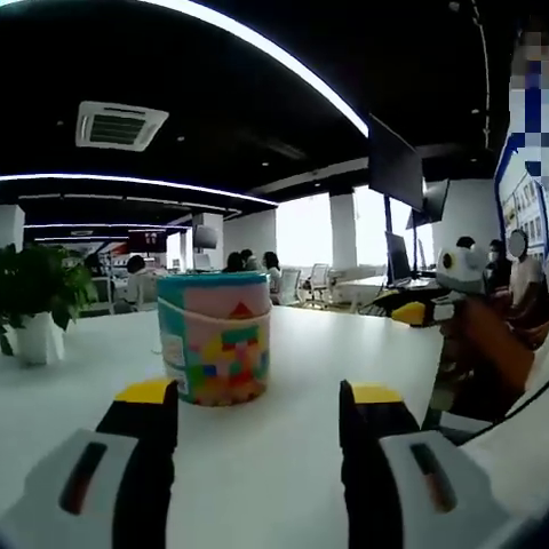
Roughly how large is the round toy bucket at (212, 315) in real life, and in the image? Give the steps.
Physical size ~ 16.9 cm
Opposite edges: (161, 341), (268, 337)
Apparent size = sqrt((268 - 161)**2 + (341 - 337)**2) = 107 px
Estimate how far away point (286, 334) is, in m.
0.723
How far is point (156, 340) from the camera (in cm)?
67.4
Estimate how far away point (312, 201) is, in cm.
534.3
